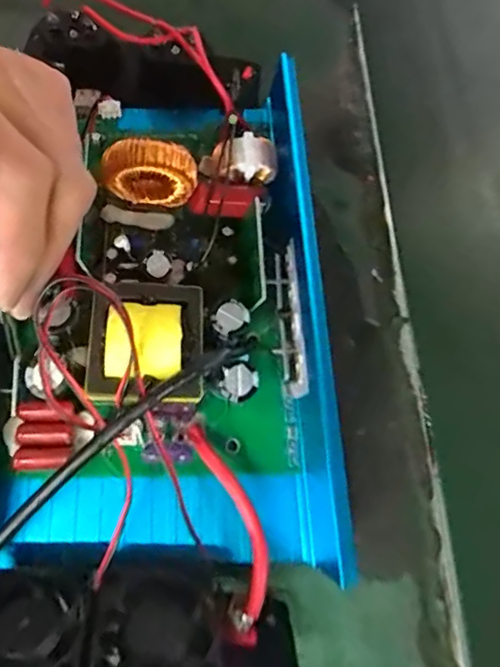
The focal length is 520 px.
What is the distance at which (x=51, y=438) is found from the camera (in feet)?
0.672

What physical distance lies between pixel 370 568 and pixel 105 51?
0.292m

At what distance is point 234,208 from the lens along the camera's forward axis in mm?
237

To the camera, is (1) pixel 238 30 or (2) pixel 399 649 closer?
(2) pixel 399 649

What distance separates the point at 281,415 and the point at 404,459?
0.062 metres

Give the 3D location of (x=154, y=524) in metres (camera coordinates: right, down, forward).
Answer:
(-0.040, 0.070, 0.225)

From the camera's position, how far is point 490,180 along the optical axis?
1.209m

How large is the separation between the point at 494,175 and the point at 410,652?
46.27 inches

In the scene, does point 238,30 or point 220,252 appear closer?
point 220,252

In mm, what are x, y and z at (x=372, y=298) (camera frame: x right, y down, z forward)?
(59, -23, 268)

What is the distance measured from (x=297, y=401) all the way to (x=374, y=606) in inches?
3.20

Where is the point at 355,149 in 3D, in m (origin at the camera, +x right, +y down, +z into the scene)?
(0.058, -0.107, 0.284)

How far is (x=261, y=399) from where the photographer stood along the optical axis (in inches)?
9.19

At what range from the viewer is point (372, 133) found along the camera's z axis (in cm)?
29.5

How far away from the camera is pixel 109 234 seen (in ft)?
0.783

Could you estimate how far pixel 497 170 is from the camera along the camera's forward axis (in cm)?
117.6

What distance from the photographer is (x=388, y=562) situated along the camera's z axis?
0.248 metres

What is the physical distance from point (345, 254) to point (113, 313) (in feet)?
0.431

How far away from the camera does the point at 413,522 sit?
0.831ft

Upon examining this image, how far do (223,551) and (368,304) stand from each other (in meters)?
0.127
